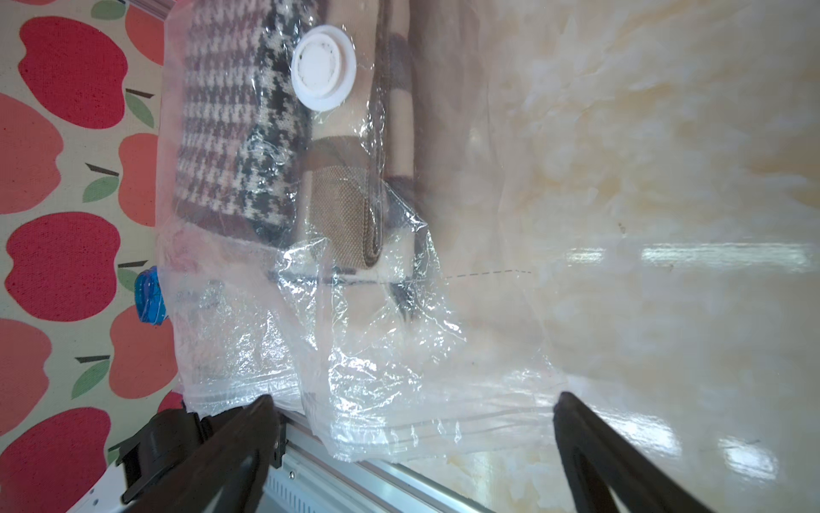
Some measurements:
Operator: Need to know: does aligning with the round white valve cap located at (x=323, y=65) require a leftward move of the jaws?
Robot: Yep
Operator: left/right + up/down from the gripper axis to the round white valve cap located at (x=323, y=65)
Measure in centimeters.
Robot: The alignment correction needed for the round white valve cap located at (x=323, y=65) in the gripper's own frame is 6.2 centimeters left and 10.7 centimeters up.
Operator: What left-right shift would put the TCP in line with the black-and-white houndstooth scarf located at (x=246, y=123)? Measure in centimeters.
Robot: 13.0 centimeters left to line up with the black-and-white houndstooth scarf located at (x=246, y=123).
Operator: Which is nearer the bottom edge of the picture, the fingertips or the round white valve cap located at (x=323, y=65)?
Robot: The fingertips are closer to the bottom edge than the round white valve cap located at (x=323, y=65).
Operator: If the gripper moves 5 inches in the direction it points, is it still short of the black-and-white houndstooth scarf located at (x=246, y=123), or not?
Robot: Yep
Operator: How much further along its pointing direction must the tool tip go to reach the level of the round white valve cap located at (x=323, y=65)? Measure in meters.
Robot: That'd be 0.168 meters.
